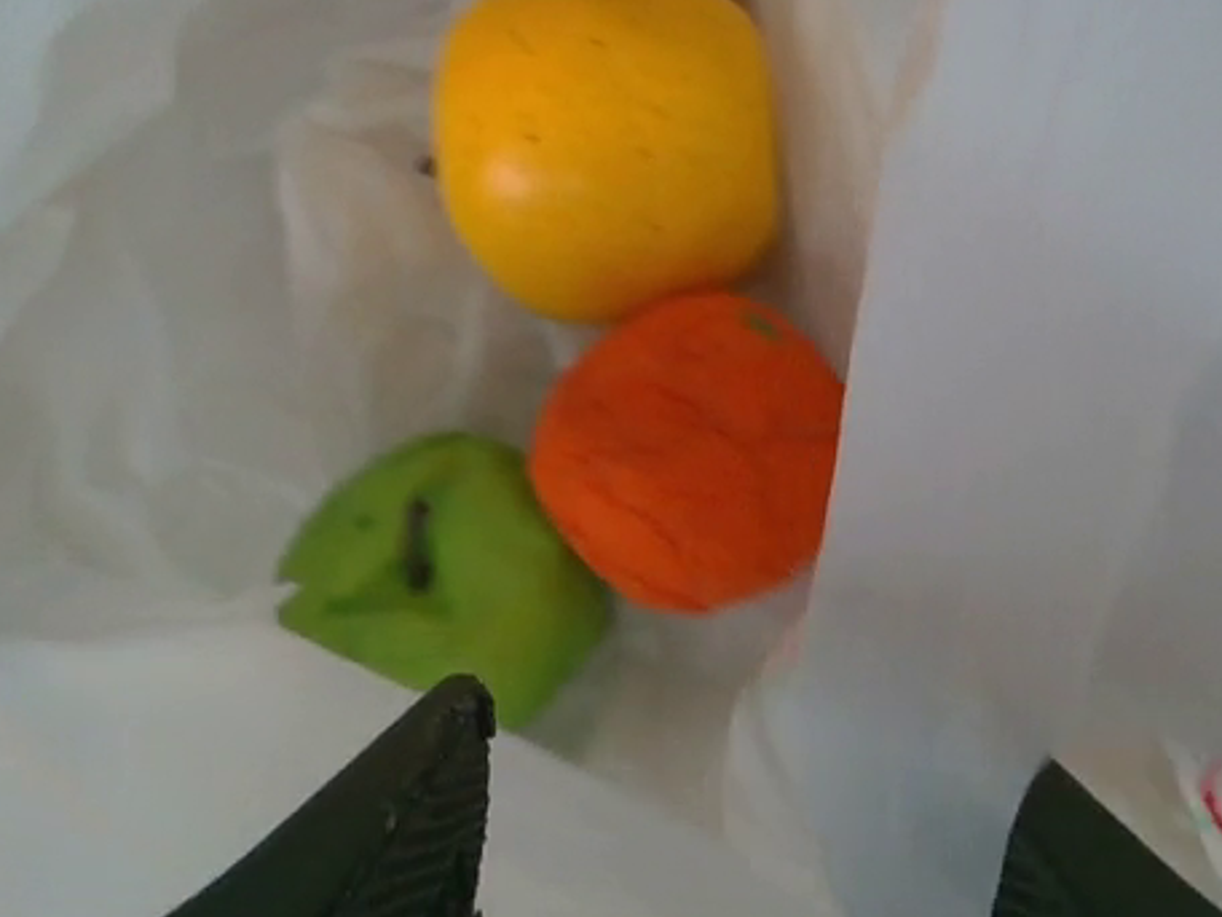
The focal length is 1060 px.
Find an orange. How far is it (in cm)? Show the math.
Location: (687, 443)
Opposite edges: (590, 566), (811, 344)
Size in the image = sqrt((811 - 590)^2 + (566 - 344)^2) = 313 px
Real size: about 6.3 cm
Distance from the camera = focal length * real size / size in the image = 1060 * 6.3 / 313 = 21.3 cm
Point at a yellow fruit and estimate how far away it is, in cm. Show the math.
Location: (604, 89)
Opposite edges: (438, 155), (774, 122)
Size in the image = sqrt((774 - 438)^2 + (155 - 122)^2) = 338 px
Real size: about 7.0 cm
Distance from the camera = focal length * real size / size in the image = 1060 * 7.0 / 338 = 22.0 cm
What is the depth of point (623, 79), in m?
0.205
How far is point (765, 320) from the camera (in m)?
0.217
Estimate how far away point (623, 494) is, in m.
0.202
